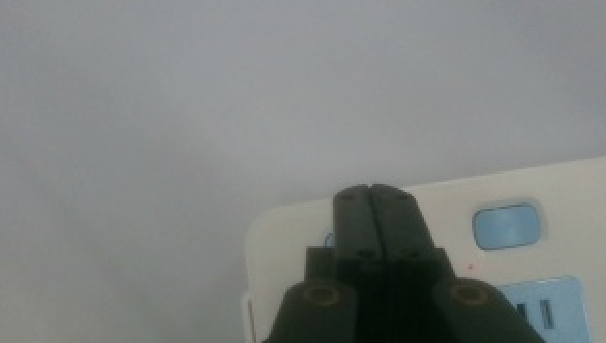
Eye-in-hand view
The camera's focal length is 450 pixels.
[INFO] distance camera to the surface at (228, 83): 16.9 centimetres
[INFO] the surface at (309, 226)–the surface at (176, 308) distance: 6.5 centimetres
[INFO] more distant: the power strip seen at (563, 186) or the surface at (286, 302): The power strip seen at (563, 186)
